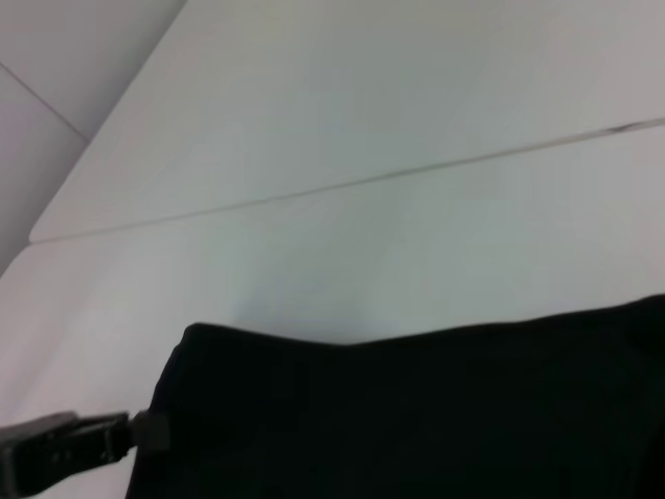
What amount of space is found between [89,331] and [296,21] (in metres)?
0.391

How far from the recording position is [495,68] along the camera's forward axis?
432 millimetres

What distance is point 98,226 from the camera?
2.216ft

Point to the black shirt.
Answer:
(415,417)

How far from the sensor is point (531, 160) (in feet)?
1.178

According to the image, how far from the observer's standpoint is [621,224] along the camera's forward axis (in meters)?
0.299

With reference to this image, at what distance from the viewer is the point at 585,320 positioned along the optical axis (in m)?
0.276

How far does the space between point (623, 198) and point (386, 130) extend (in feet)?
0.648

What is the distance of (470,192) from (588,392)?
0.492ft

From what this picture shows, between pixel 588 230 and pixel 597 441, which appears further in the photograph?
pixel 588 230

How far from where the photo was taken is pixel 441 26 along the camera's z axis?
0.508 m

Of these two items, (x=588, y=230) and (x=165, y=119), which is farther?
(x=165, y=119)

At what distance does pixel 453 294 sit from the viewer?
0.332 metres

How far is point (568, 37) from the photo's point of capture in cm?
40.5

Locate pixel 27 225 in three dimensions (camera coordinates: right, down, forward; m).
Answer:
(-0.421, -0.036, 0.860)

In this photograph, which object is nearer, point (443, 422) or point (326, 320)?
point (443, 422)

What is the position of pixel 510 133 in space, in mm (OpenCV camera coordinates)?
(104, -71, 383)

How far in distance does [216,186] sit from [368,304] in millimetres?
258
